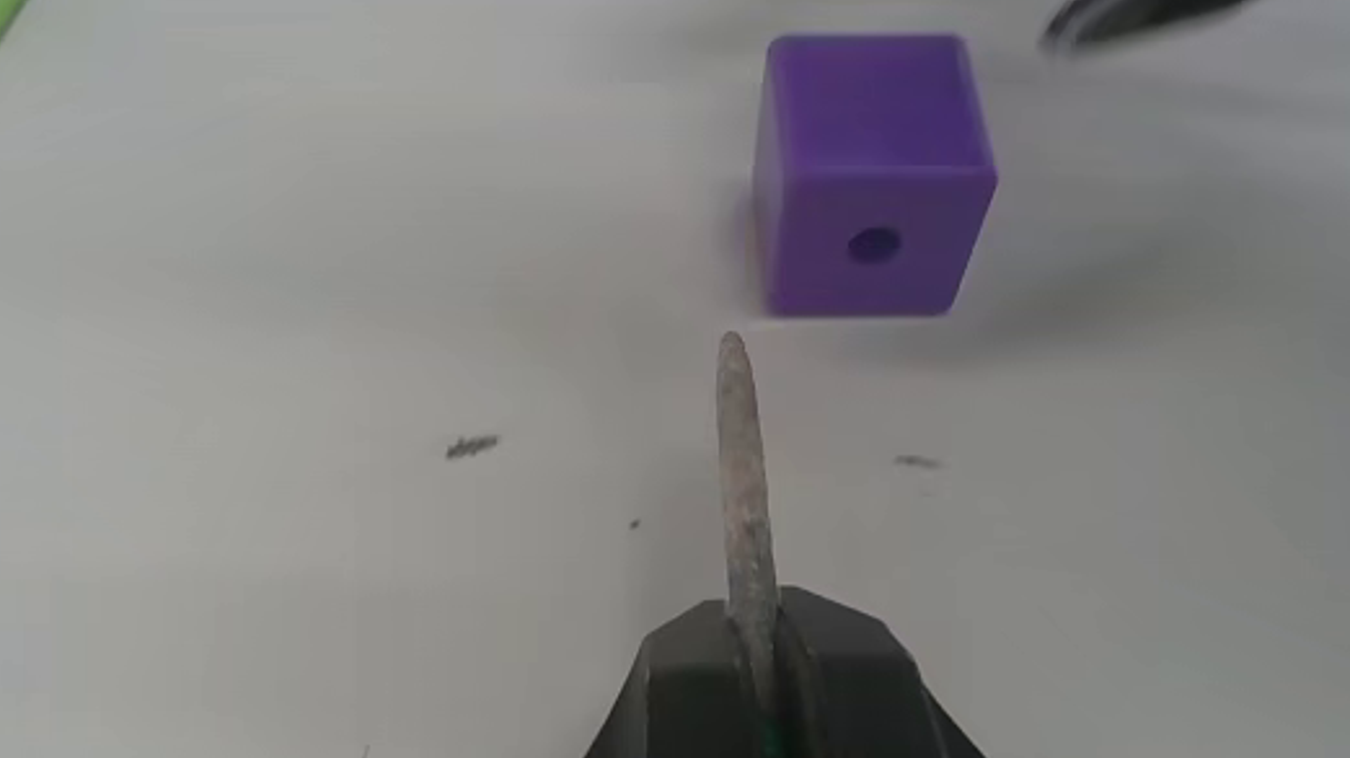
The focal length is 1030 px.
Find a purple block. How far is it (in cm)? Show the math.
Position in the image: (872, 169)
Edges: (876, 34), (876, 316)
Size in the image = 316 - 34 = 282 px
Actual size ≈ 3.8 cm
Depth = focal length × actual size / size in the image = 1030 × 3.8 / 282 = 13.9 cm
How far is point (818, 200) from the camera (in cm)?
13.1
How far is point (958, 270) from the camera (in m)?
0.14
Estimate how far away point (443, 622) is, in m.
0.12
